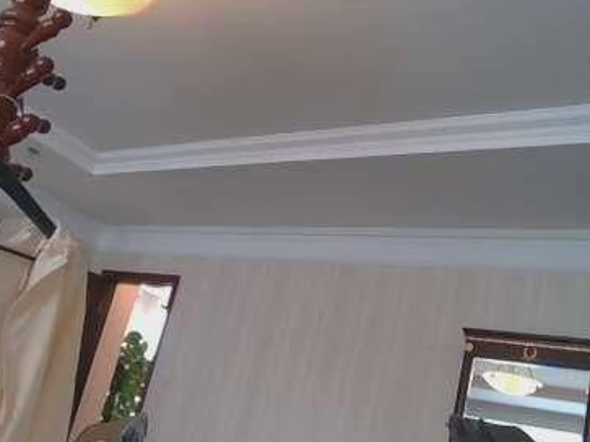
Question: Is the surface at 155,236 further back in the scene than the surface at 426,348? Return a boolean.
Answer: True

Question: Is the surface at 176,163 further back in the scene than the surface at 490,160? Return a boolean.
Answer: True

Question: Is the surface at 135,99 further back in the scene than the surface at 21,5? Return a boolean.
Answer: True

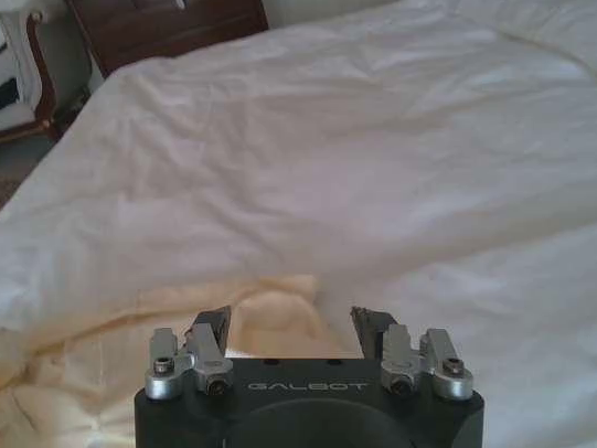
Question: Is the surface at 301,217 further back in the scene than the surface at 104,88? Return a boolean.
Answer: False

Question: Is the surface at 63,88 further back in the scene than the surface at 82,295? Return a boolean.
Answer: True

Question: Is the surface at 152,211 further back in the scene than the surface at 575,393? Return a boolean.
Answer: True

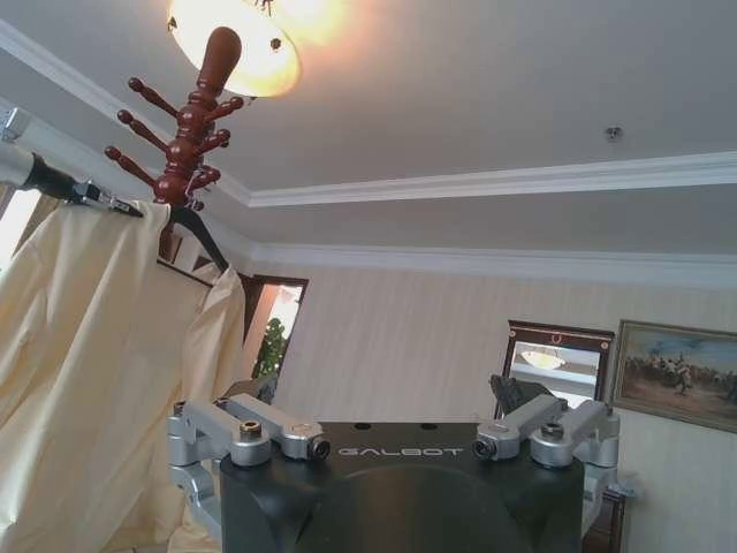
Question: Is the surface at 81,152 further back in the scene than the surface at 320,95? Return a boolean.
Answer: True

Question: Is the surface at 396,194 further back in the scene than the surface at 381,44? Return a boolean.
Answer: True

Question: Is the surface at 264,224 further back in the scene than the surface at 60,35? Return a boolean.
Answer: True

